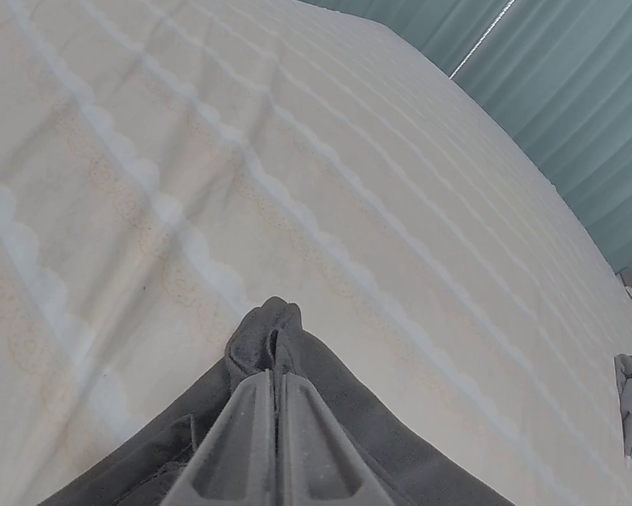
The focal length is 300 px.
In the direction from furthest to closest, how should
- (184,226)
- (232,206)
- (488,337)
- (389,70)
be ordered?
(389,70), (488,337), (232,206), (184,226)

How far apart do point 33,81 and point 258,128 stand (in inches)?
6.71

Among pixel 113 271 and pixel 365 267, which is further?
pixel 365 267

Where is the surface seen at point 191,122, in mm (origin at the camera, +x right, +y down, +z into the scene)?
(-86, -92, 190)

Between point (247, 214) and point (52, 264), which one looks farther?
point (247, 214)

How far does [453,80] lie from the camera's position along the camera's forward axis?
1.208m

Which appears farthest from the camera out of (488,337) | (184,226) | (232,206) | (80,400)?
(488,337)

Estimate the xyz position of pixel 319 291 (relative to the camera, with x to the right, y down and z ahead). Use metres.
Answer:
(0.002, 0.022, 0.177)

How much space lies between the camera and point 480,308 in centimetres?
26.0

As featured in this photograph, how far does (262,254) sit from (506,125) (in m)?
1.479

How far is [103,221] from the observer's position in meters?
0.126

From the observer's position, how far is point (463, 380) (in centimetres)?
20.3

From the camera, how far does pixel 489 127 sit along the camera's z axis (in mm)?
810

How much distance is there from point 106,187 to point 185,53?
18.3 centimetres

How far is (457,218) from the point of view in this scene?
325 mm

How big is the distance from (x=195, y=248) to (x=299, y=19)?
21.20 inches

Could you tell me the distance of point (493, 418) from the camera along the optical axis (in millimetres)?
201

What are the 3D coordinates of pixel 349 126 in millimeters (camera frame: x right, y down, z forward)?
(37, -132, 305)

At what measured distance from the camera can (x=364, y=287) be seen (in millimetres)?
198

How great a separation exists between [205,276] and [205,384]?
52 millimetres

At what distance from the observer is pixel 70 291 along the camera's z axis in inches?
4.10
